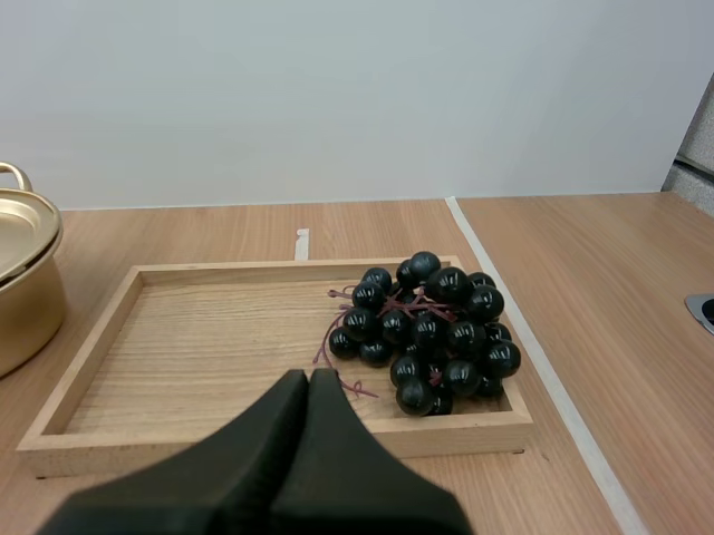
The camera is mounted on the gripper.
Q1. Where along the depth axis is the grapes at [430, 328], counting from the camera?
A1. Around 255 mm.

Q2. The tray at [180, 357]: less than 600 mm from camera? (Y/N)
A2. Y.

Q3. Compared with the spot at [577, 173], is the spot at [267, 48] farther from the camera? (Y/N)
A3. N.

